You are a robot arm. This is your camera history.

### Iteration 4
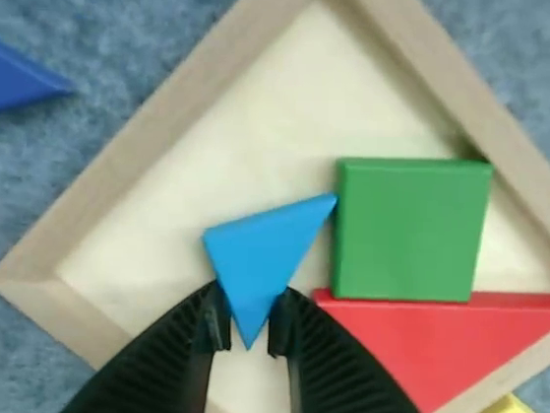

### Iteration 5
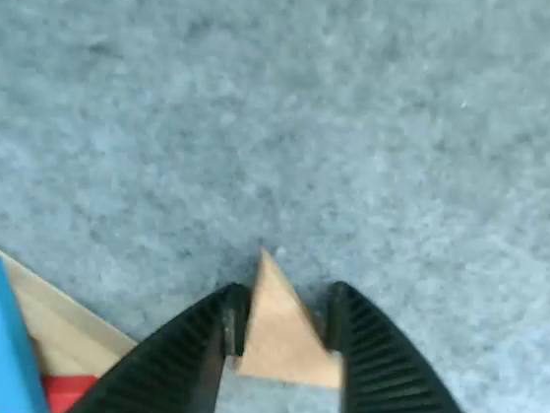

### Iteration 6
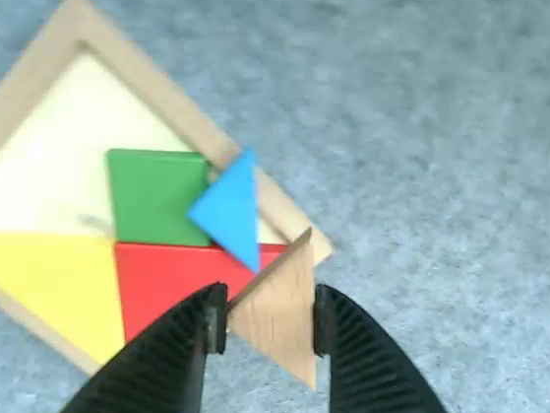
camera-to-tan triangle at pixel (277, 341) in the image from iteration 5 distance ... 11 centimetres
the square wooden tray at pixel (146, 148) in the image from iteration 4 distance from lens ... 10 centimetres
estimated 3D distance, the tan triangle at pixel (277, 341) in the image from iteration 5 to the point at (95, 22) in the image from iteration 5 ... 8 centimetres
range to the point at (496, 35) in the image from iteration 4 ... 10 centimetres
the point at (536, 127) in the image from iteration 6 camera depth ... 17 centimetres
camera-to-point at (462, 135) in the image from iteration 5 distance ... 11 centimetres
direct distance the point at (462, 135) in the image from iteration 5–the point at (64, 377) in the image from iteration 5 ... 12 centimetres
